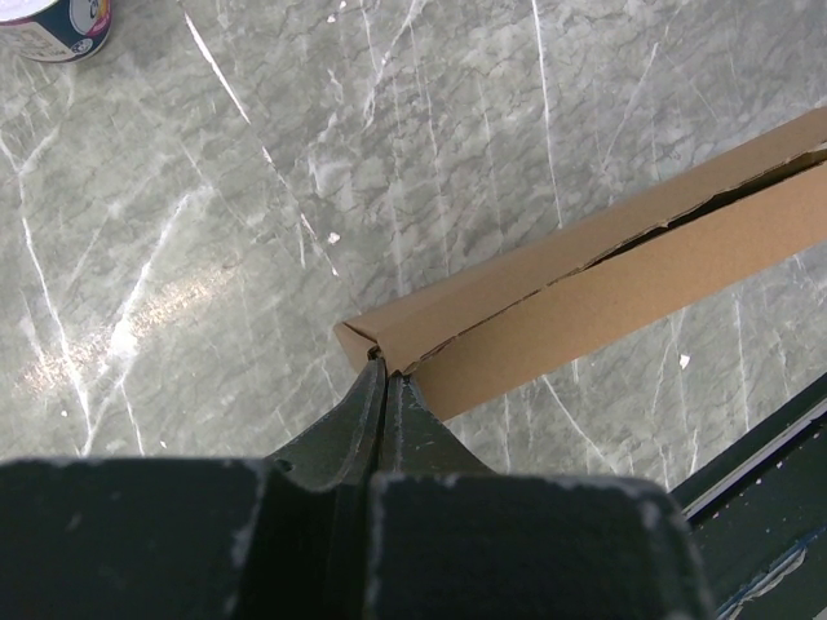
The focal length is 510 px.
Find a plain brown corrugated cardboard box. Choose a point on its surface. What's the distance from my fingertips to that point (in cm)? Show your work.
Where the fingertips would meet: at (391, 373), depth ≈ 14.9 cm
Plain brown corrugated cardboard box: at (495, 326), depth ≈ 16.6 cm
Forward = object depth - fingertip depth = 16.6 - 14.9 = 1.7 cm
Right of the fingertips ≈ 3.3 cm
Down from the fingertips ≈ -1.3 cm
Distance = sqrt(forward^2 + right^2 + down^2) = sqrt(1.7^2 + 3.3^2 + (-1.3)^2) = 3.9 cm
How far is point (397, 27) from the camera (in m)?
0.287
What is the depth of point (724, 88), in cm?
33.8
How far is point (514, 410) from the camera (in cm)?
31.1
